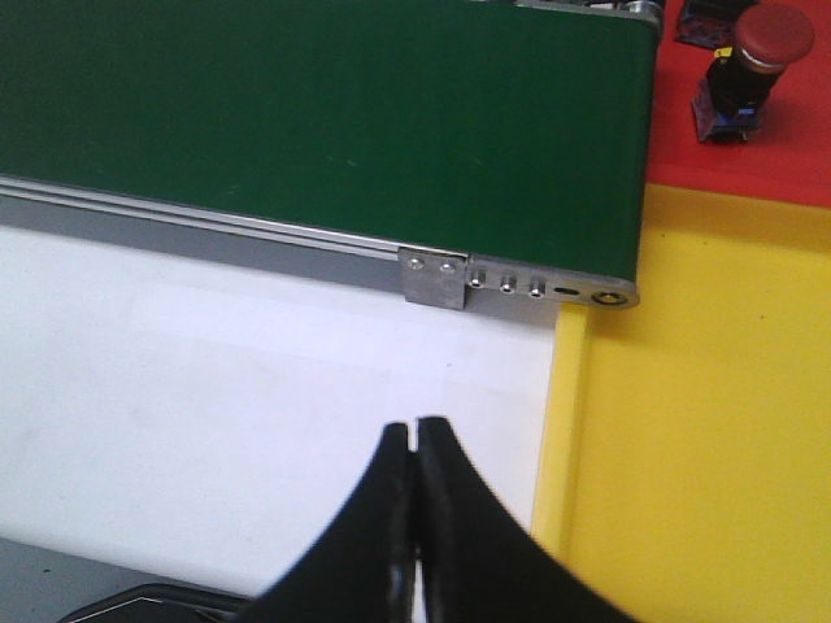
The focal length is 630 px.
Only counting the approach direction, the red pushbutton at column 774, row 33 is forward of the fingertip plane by 238 millimetres.
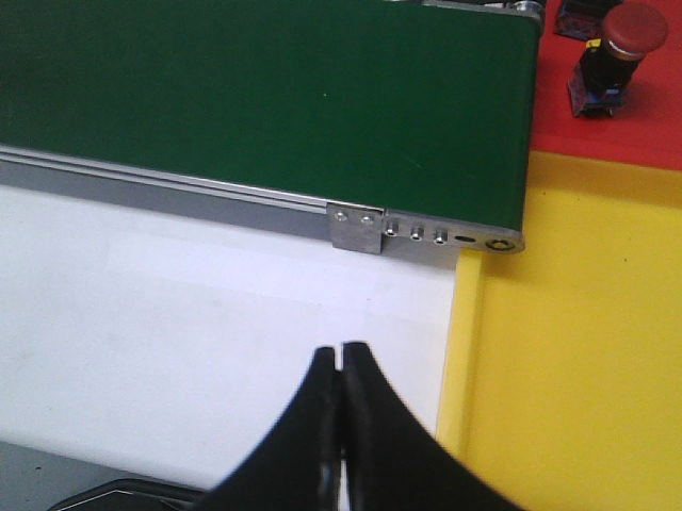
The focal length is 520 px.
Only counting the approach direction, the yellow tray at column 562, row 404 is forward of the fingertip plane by 161 millimetres.
